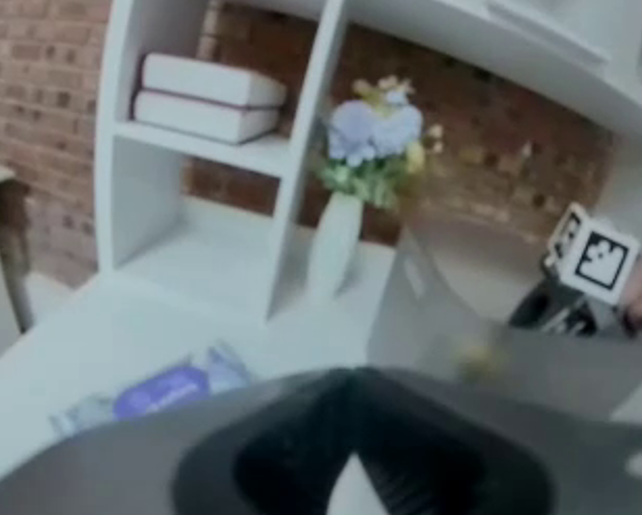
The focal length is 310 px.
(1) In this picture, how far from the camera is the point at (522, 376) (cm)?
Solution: From the lens, the point at (522, 376) is about 25.1cm away.
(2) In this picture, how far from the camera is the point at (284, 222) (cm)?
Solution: From the lens, the point at (284, 222) is about 42.1cm away.
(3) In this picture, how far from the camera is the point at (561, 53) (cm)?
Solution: From the lens, the point at (561, 53) is about 28.1cm away.
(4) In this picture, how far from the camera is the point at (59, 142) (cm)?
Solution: From the lens, the point at (59, 142) is about 71.1cm away.
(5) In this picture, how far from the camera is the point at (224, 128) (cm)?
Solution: From the lens, the point at (224, 128) is about 40.3cm away.
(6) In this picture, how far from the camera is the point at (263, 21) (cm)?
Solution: From the lens, the point at (263, 21) is about 54.2cm away.
